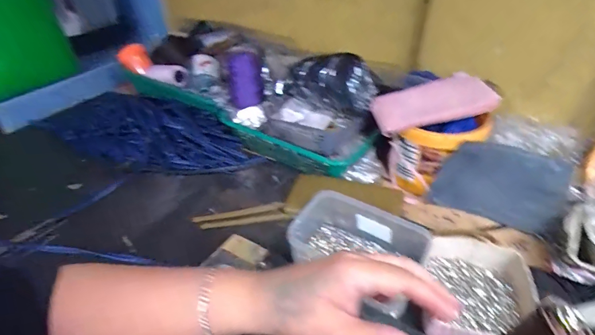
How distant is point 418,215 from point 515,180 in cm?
17.8

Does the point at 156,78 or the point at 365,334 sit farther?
the point at 156,78

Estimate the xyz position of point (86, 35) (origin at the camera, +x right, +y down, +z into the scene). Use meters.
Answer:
(-0.759, -0.474, 1.289)

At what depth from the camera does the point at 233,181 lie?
754mm

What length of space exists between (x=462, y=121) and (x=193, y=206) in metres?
0.542

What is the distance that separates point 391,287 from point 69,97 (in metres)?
1.244

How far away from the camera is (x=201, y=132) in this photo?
811 mm

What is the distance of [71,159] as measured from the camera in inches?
32.54

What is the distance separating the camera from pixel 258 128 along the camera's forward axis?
84.6 cm

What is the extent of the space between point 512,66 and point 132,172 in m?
0.804

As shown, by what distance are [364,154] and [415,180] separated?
4.36 inches

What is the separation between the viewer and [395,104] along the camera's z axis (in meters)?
0.673

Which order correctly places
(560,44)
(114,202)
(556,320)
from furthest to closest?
(114,202), (560,44), (556,320)

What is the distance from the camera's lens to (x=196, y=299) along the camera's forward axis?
0.819ft

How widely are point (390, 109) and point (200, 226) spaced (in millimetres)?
408

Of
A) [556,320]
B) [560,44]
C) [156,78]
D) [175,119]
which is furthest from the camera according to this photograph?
[156,78]

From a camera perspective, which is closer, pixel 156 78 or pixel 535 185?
pixel 535 185

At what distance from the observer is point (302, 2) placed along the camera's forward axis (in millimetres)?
1085

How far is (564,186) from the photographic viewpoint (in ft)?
2.103

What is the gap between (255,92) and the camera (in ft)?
2.764

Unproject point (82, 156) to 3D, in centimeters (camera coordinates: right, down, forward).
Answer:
(-49.9, -2.6, 82.8)

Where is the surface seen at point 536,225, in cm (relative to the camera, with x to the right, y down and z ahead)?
(44.5, 10.8, 66.6)
